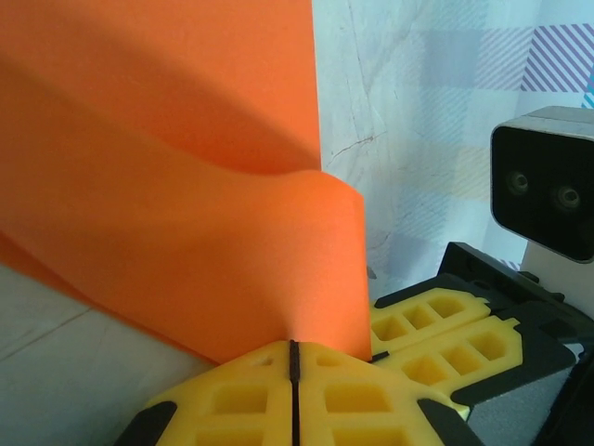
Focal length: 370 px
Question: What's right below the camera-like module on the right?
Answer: a yellow and black gripper

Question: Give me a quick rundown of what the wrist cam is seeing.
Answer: A bent or folded orange sheet fills much of the left side, with yellow and black gripper fingers at the bottom edge. Another yellow and black gripper and a camera-like module with a dark front are on the right. The surface behind is pale, with a faint checked pattern and some creases.

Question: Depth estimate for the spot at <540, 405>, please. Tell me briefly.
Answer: Roughly 10 cm from the viewpoint.

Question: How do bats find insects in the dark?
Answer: Most insect-eating bats use echolocation, making high-pitched calls and listening for the echoes.

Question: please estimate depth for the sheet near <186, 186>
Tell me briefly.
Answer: The camera is 6 cm from the sheet near <186, 186>.

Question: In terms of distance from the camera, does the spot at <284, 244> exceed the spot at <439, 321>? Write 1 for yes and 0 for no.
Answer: 0

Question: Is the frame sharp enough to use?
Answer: Yes, a bit soft but usable

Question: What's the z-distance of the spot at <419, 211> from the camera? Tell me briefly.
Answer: Maybe 20 cm.

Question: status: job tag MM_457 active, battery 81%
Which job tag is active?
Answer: MM_457

